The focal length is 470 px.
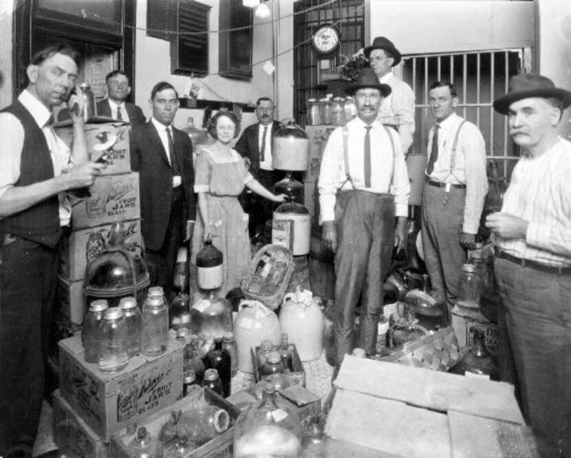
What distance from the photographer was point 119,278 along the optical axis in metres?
2.88

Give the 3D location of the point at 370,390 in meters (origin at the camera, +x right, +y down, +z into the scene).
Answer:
(0.24, 0.45, 1.32)

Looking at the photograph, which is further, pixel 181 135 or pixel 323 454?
pixel 181 135

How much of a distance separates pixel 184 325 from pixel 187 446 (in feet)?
4.49

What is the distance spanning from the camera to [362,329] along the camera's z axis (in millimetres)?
3449

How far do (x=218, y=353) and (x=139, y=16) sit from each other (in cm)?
421

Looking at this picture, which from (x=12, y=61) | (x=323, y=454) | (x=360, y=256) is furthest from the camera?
(x=12, y=61)

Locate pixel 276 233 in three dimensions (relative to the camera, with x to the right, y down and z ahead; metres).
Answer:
(-0.08, 0.04, 4.68)

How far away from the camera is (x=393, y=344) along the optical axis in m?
3.62

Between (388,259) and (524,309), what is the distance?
131cm

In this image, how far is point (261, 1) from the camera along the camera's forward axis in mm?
6570

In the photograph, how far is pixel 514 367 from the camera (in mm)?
2518

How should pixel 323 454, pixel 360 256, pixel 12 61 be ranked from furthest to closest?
pixel 12 61 → pixel 360 256 → pixel 323 454

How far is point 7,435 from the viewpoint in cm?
238

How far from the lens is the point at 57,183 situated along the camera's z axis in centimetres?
229

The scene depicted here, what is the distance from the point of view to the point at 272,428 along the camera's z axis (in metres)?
1.51

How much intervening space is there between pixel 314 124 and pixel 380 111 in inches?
56.9

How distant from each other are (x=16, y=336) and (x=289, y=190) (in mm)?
3490

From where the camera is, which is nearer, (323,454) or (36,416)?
(323,454)

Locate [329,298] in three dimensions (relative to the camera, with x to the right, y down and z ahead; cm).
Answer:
(42, 66, 453)

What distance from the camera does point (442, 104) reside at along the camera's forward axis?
417 cm

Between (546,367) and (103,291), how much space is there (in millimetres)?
2374

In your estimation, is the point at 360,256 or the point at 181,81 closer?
the point at 360,256
